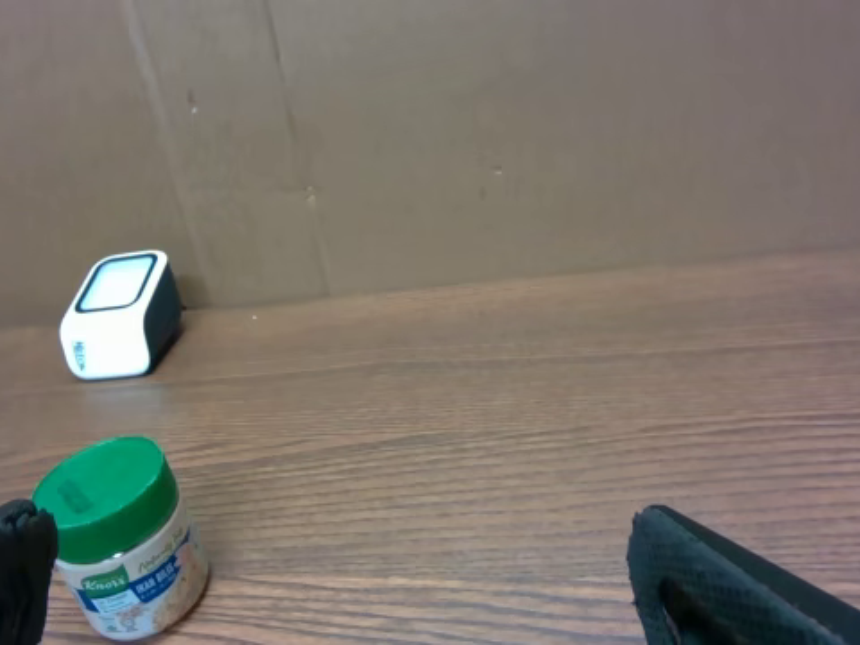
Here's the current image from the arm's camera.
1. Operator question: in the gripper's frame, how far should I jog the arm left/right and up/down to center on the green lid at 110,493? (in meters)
0.118 meters to the left; 0.120 meters down
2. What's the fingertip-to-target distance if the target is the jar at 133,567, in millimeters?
224 millimeters
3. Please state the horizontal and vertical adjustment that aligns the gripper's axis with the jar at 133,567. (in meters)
0.105 meters to the left; 0.150 meters down
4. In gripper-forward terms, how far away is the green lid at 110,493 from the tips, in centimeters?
14.6 centimeters
